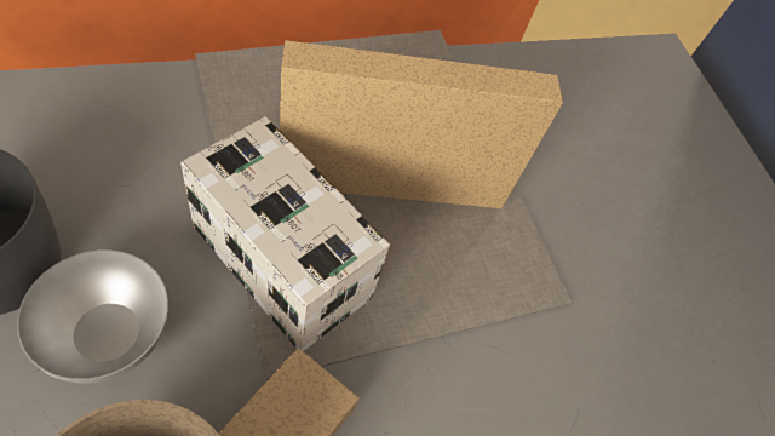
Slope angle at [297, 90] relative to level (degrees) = 90
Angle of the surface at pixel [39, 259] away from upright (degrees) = 4
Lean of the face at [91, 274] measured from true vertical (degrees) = 34
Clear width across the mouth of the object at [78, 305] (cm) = 10.2
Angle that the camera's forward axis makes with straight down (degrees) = 33
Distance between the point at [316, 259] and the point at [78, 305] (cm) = 20.7
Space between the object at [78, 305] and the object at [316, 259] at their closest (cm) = 5.5
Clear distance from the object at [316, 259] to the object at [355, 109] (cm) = 0.7
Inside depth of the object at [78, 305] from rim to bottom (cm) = 4.1
